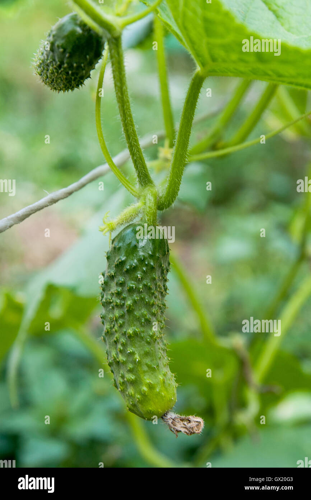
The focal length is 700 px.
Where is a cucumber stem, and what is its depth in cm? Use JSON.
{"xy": [126, 111], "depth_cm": 30.2}
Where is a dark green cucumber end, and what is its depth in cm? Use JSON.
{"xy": [68, 54], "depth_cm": 29.8}
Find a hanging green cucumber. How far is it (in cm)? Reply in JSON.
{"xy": [141, 328], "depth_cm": 30.5}
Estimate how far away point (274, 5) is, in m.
0.356
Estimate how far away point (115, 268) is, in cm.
31.4
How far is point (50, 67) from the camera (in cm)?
30.4
